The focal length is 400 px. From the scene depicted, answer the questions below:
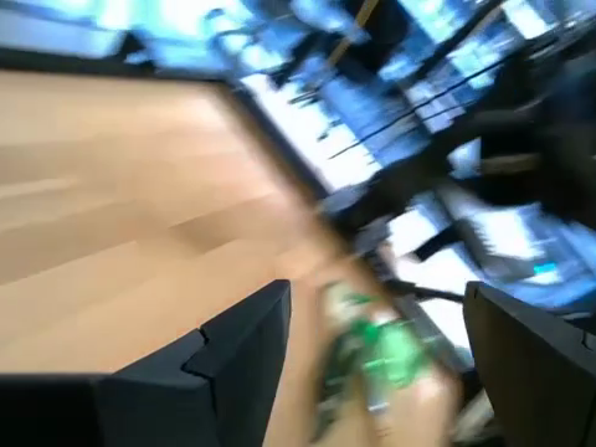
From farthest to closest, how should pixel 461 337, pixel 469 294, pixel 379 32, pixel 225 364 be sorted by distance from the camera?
pixel 379 32
pixel 461 337
pixel 469 294
pixel 225 364

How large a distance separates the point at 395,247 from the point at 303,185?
23.9 centimetres

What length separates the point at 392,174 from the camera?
0.66m

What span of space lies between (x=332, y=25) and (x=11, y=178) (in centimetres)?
216.5

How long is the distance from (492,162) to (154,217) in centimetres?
38.2

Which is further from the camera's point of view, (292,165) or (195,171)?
(292,165)

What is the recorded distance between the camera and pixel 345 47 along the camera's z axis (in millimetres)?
2670

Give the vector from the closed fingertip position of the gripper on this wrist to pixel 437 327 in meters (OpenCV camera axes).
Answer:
(0.241, 0.174, 0.621)

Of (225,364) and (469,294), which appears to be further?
(469,294)

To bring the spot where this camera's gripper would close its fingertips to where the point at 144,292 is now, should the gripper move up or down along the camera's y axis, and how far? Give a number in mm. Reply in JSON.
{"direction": "down", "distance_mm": 50}

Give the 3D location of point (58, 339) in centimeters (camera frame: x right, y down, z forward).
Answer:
(-19.5, 9.6, 34.9)

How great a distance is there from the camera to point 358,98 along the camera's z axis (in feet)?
9.93

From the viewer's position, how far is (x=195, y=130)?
2.129 feet

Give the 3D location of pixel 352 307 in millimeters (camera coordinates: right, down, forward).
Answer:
(83, 127, 605)

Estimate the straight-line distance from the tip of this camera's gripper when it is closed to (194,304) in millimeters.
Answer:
376

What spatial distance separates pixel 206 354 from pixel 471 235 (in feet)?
3.60

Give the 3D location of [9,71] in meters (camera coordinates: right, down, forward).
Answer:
(-0.321, -0.170, 0.483)

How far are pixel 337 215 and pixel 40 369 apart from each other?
0.50 m

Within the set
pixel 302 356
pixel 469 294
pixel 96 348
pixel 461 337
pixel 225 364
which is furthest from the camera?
pixel 461 337

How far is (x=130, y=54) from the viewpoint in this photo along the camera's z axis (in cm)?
63.8

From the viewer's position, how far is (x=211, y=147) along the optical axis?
649mm

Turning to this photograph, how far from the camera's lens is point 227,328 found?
7.7cm

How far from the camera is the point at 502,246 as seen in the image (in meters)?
1.12

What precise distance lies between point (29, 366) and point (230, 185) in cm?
35.6

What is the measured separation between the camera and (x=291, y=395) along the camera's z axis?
45.7 cm

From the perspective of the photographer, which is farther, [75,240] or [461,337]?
[461,337]

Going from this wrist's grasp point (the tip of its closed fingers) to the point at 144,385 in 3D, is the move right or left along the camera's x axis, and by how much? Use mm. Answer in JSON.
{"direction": "left", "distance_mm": 37}
